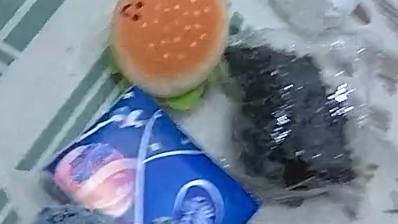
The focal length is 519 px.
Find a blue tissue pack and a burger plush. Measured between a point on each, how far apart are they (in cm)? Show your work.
Blue tissue pack: at (150, 190), depth ≈ 19.6 cm
Burger plush: at (171, 30), depth ≈ 21.1 cm
Gap in the image plane ≈ 6.7 cm
Depth gap = 21.1 − 19.6 = 1.5 cm
Distance = √(gap in the image plane² + depth gap²) = √(6.7² + 1.5²) = 6.9 cm
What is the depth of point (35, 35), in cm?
23.6
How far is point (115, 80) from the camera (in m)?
0.235
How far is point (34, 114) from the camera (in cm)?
22.3
